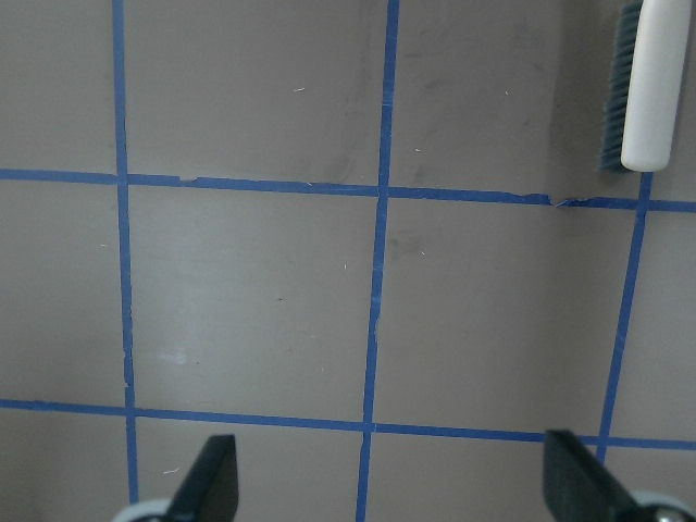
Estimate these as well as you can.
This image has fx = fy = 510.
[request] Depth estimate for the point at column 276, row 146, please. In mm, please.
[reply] It's roughly 461 mm from the lens.
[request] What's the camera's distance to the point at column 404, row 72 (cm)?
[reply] About 44.4 cm from the camera.
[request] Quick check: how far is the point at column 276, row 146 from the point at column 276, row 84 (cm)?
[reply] Straight line: 5.4 cm.
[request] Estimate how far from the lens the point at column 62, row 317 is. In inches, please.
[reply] 19.8 in from the camera.
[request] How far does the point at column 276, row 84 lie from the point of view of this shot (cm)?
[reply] Approximately 45.0 cm.
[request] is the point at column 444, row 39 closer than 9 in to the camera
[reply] No.
